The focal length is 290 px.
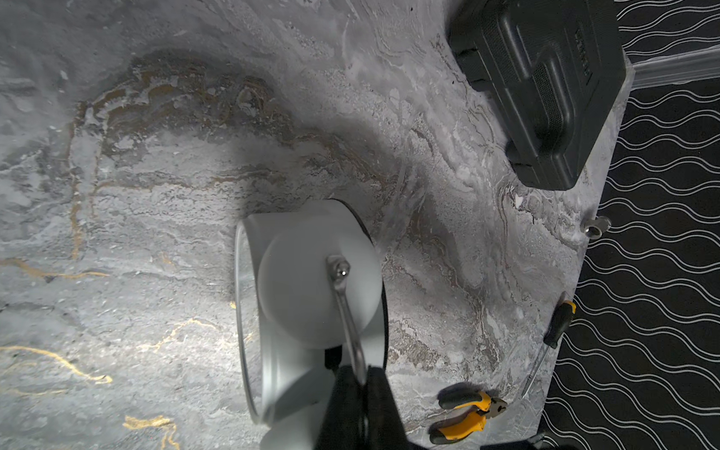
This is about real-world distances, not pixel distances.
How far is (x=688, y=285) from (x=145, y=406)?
0.780m

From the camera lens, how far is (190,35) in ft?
0.568

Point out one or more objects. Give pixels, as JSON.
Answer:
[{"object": "chrome handle", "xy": [346, 313]}]

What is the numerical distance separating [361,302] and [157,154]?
5.89 inches

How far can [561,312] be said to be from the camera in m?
0.526

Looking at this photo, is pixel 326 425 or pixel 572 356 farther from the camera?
pixel 572 356

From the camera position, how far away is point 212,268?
203 mm

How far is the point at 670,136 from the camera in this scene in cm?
55.3

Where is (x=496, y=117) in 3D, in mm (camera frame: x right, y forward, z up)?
(166, 344, 122)

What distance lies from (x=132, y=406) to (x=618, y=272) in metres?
0.767

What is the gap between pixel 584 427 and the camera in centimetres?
55.6

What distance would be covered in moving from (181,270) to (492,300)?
0.387 m

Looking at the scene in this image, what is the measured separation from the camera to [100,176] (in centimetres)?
16.3

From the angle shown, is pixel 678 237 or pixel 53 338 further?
pixel 678 237

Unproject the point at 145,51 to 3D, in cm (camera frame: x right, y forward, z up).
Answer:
(-12.2, 16.4, 9.2)

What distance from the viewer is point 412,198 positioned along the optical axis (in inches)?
11.51

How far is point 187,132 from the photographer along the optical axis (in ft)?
0.595

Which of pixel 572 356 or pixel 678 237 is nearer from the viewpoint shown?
pixel 678 237
